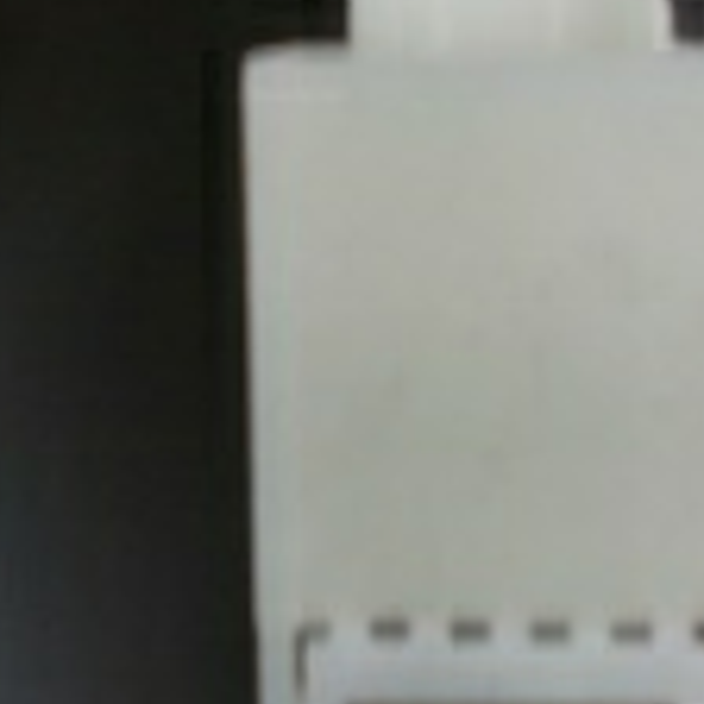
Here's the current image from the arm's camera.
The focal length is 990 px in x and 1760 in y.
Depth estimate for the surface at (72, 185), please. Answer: Around 94 mm.
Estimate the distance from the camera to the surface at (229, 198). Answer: Around 95 mm.
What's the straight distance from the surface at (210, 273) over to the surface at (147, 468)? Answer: Around 12 mm.
